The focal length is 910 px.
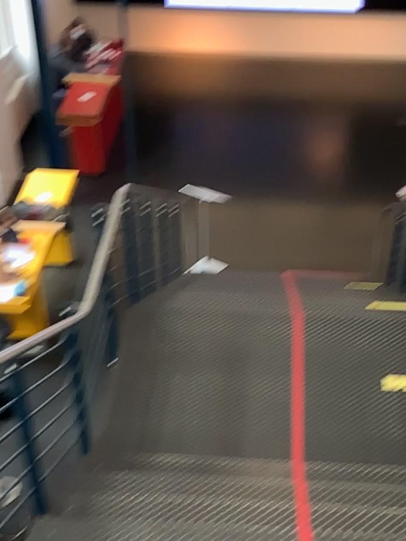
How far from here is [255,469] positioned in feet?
15.2

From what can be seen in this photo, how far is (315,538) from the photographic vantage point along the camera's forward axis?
3.74m

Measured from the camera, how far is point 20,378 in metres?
3.95

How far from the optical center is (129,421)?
493 centimetres

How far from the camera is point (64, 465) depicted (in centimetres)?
460
